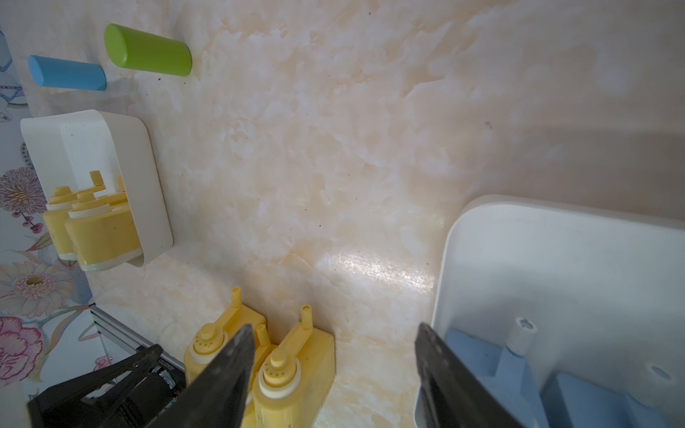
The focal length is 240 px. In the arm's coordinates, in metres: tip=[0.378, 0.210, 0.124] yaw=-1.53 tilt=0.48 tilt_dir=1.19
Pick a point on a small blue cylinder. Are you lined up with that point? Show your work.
Small blue cylinder: pixel (53, 73)
Where the gripper would land: (395, 236)
Error right in the image ≈ -0.380 m
Error up in the image ≈ 0.132 m
Image right, in the arm's axes = (cos(yaw), sin(yaw)) = (cos(-1.53), sin(-1.53)) = (0.041, -0.999)
Image up, in the arm's axes = (-sin(yaw), cos(yaw)) = (0.999, 0.041)
Move = error right × image right + error up × image up = -0.380 × (0.041, -0.999) + 0.132 × (0.999, 0.041) = (0.116, 0.385) m
Goal = tip + move = (0.378, 0.210) + (0.116, 0.385) = (0.494, 0.595) m
Distance to move = √(0.116² + 0.385²) = 0.402 m
Lined up (within 0.02 m)? 0.402 ≥ 0.02, so no
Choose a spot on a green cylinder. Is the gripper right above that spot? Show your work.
Green cylinder: pixel (143, 51)
Where the gripper would land: (395, 236)
Error right in the image ≈ -0.211 m
Error up in the image ≈ 0.135 m
Image right, in the arm's axes = (cos(yaw), sin(yaw)) = (cos(-1.53), sin(-1.53)) = (0.041, -0.999)
Image up, in the arm's axes = (-sin(yaw), cos(yaw)) = (0.999, 0.041)
Move = error right × image right + error up × image up = -0.211 × (0.041, -0.999) + 0.135 × (0.999, 0.041) = (0.126, 0.216) m
Goal = tip + move = (0.378, 0.210) + (0.126, 0.216) = (0.504, 0.426) m
Distance to move = √(0.126² + 0.216²) = 0.250 m
Lined up (within 0.02 m)? 0.250 ≥ 0.02, so no
